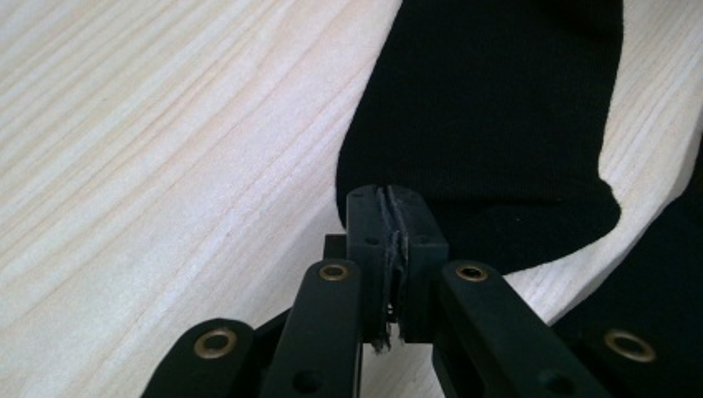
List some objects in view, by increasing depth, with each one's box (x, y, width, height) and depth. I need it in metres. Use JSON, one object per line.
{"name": "black sock", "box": [554, 148, 149, 235], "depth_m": 0.108}
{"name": "black sock", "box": [337, 0, 285, 272], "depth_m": 0.128}

